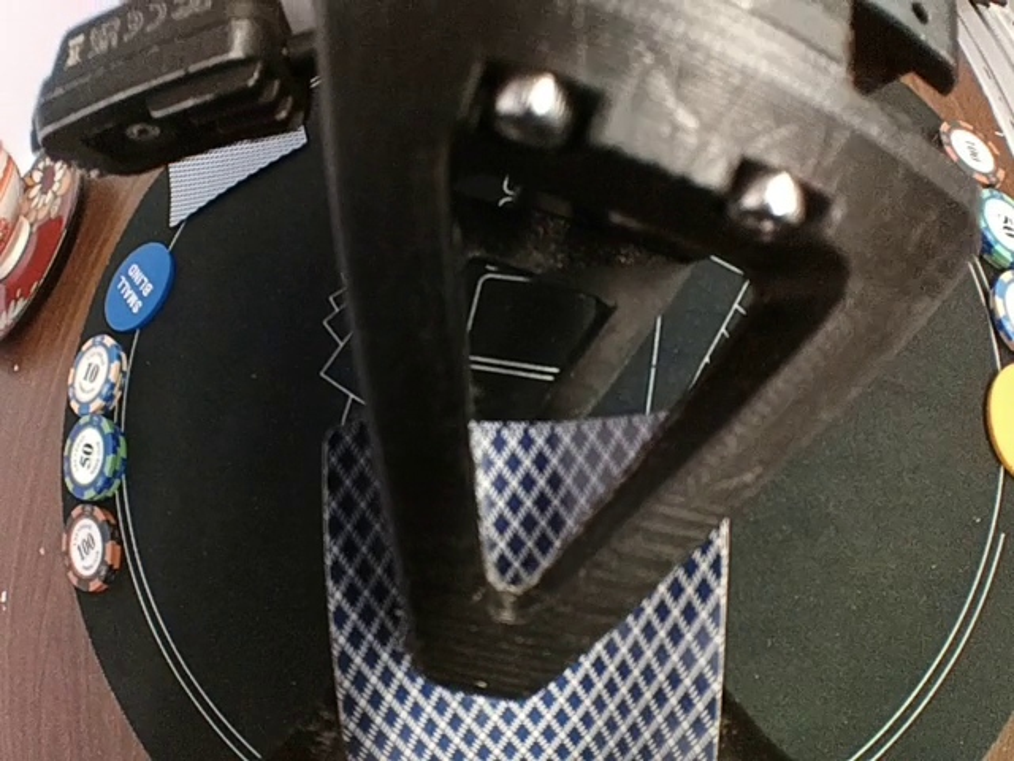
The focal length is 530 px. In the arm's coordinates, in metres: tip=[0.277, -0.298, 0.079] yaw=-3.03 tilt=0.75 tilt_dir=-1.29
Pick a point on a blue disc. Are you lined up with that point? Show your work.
Blue disc: pixel (138, 287)
Spot straight below the gripper: (527, 673)
Error right in the image ≈ -0.204 m
Error up in the image ≈ 0.138 m
Image right, in the arm's axes = (cos(yaw), sin(yaw)) = (cos(-3.03), sin(-3.03)) = (-0.994, -0.111)
Image up, in the arm's axes = (-sin(yaw), cos(yaw)) = (0.111, -0.994)
Move = error right × image right + error up × image up = -0.204 × (-0.994, -0.111) + 0.138 × (0.111, -0.994) = (0.218, -0.115) m
New position = tip + move = (0.277, -0.298) + (0.218, -0.115) = (0.495, -0.413) m
Distance to move = √(0.218² + (-0.115)²) = 0.246 m
Lined up (within 0.02 m)? 0.246 ≥ 0.02, so no
